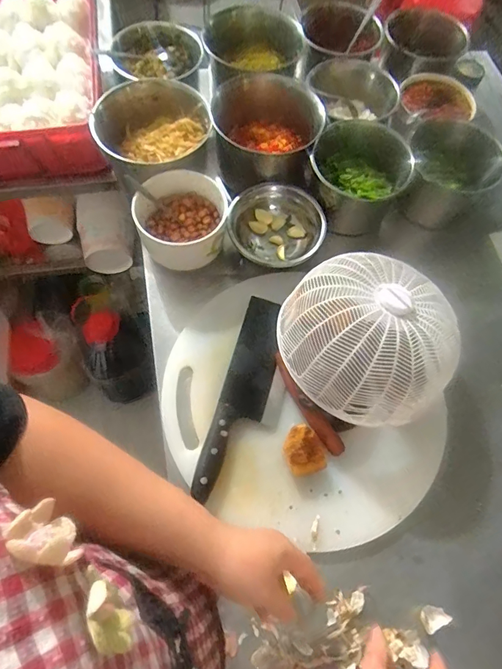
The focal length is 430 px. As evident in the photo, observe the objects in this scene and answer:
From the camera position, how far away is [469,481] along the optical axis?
0.582m

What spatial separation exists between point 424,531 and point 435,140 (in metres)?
0.591

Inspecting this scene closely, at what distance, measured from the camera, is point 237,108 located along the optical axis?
0.736 m

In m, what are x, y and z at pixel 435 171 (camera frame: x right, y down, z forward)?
(0.308, -0.272, 0.715)

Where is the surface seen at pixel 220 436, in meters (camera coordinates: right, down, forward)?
(-0.039, 0.131, 0.551)

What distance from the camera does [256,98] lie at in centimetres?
72.6

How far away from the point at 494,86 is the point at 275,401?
82.1 centimetres

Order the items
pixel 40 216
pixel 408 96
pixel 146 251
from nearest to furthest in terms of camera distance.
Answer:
pixel 146 251
pixel 408 96
pixel 40 216

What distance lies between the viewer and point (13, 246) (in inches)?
40.89

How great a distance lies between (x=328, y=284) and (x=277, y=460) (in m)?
0.237

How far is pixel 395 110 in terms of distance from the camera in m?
0.733

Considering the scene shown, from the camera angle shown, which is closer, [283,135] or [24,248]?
[283,135]

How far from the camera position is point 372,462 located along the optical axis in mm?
567

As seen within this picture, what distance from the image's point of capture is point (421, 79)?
776mm

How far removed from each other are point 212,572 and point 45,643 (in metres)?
0.231

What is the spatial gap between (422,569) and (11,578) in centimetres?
51.6

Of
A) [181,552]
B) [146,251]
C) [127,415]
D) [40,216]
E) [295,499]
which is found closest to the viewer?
[181,552]

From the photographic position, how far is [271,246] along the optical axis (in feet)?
2.343

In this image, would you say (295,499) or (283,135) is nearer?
(295,499)

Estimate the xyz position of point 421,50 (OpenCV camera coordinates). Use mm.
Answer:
(333, -555, 838)

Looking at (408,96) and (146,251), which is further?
(408,96)

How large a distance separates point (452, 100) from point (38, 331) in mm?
1110

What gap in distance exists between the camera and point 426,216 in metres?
0.760
